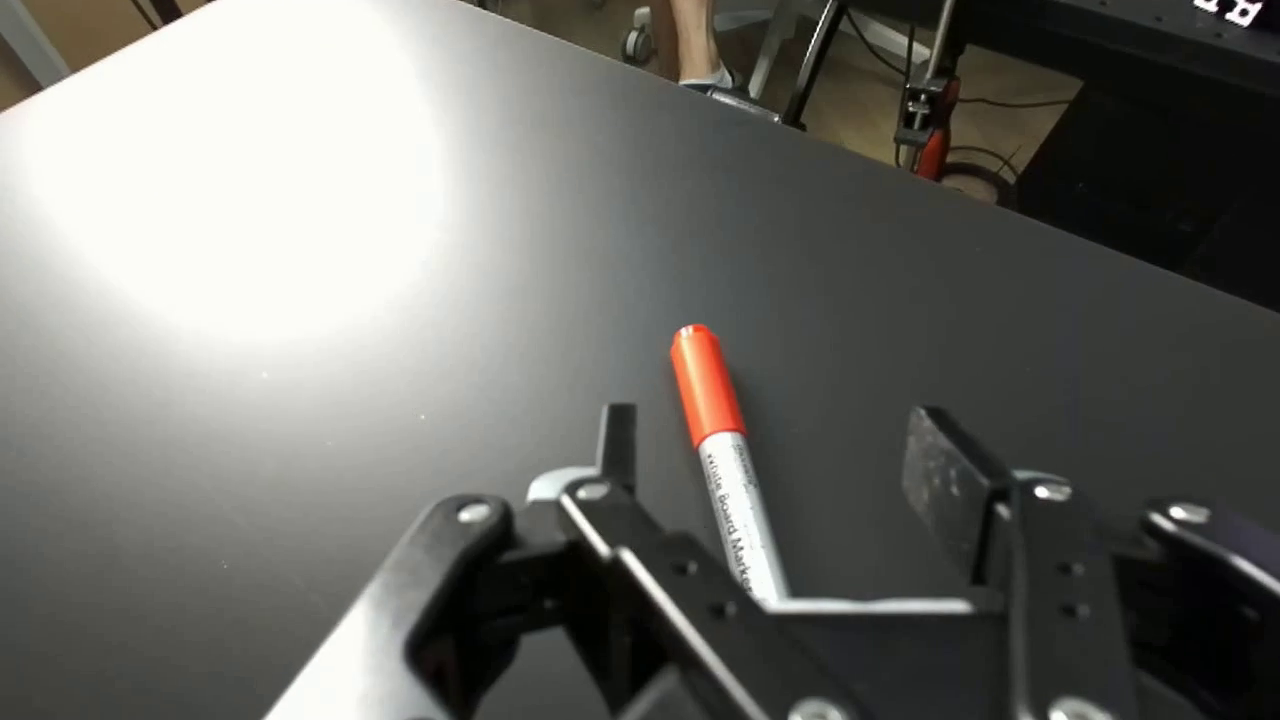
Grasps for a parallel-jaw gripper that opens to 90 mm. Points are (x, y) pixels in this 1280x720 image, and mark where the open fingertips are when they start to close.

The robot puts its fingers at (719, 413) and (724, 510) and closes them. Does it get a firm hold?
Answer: No

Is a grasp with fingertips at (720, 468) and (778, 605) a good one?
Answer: No

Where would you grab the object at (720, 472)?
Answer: [[668, 469], [774, 449]]

